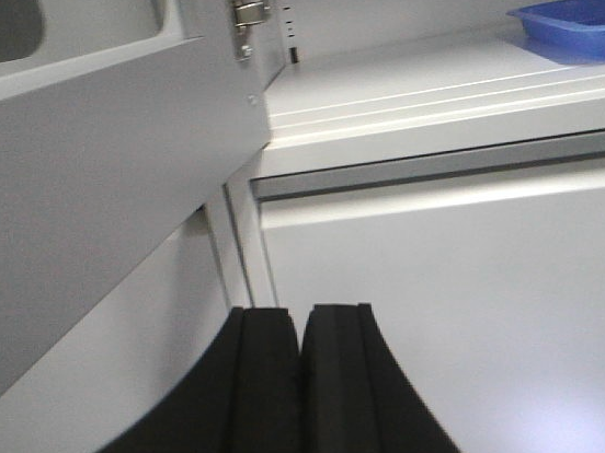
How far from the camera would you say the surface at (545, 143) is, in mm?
It's 407 millimeters away.
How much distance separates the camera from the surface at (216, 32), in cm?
Around 34.3 centimeters.
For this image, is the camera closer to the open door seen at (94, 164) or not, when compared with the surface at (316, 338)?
No.
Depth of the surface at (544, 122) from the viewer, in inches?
It's roughly 15.8 inches from the lens.
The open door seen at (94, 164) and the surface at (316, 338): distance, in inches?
approx 5.7 inches
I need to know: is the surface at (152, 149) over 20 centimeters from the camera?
Yes.
